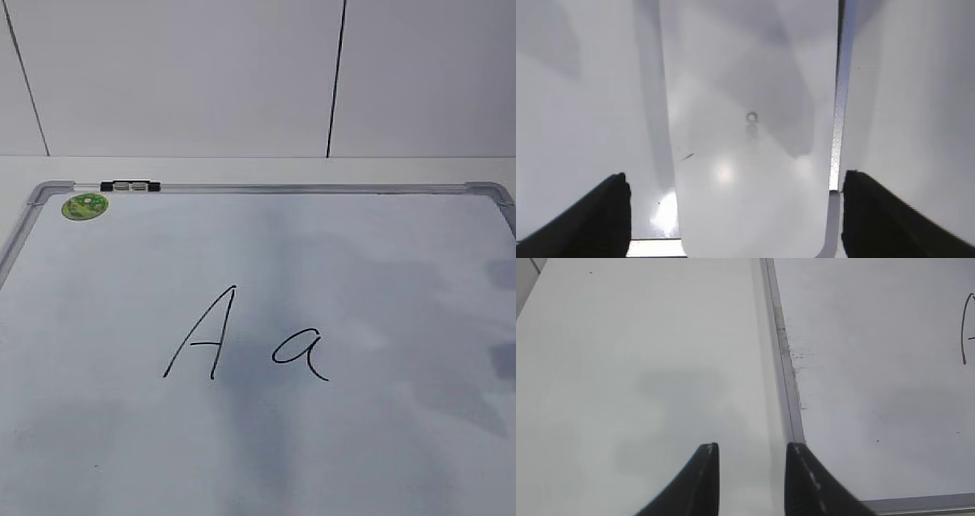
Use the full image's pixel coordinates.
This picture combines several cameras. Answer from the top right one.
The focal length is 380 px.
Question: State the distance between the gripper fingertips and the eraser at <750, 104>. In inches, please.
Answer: Something like 1.3 inches.

